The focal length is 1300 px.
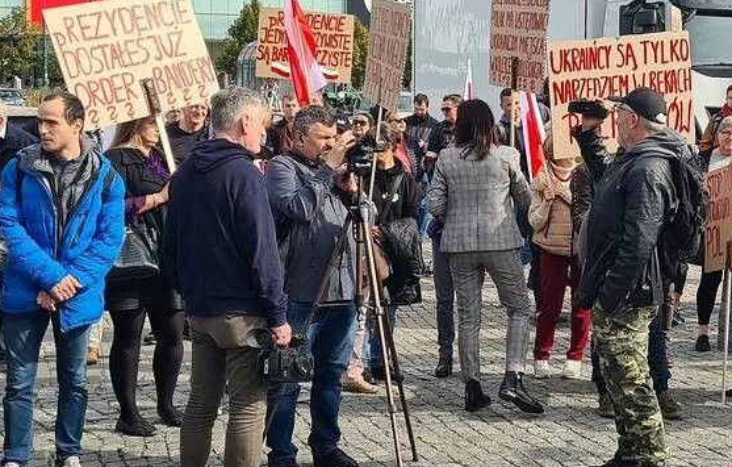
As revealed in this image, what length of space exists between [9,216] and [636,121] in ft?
10.1

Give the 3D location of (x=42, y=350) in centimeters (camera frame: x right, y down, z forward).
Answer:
(-260, 94, 1092)

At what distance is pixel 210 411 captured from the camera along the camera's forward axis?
5936 mm

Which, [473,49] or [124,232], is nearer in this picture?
[124,232]

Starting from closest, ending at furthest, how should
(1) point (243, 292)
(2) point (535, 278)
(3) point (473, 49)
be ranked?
(1) point (243, 292)
(2) point (535, 278)
(3) point (473, 49)

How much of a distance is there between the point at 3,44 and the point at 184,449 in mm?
74893

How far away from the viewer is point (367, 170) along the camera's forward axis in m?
6.81

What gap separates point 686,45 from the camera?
398 inches

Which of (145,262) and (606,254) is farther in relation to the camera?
(145,262)

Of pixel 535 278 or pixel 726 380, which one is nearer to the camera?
pixel 726 380

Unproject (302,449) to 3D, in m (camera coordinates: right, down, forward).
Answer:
(-0.35, 1.21, 7.48)

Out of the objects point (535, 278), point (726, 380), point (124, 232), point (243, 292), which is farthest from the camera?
point (535, 278)

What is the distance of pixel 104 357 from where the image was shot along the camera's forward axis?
10830 millimetres

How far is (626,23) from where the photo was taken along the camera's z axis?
1848cm

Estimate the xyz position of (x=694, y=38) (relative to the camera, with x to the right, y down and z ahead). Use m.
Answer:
(4.77, -2.83, 18.49)

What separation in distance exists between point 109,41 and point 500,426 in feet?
12.3

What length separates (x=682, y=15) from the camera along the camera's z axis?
59.2 feet

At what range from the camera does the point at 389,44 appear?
38.4ft

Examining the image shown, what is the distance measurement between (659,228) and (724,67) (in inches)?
513

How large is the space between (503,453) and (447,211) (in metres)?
1.89

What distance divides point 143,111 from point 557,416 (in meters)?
3.48

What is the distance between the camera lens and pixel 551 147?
9.71m

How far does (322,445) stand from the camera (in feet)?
23.1
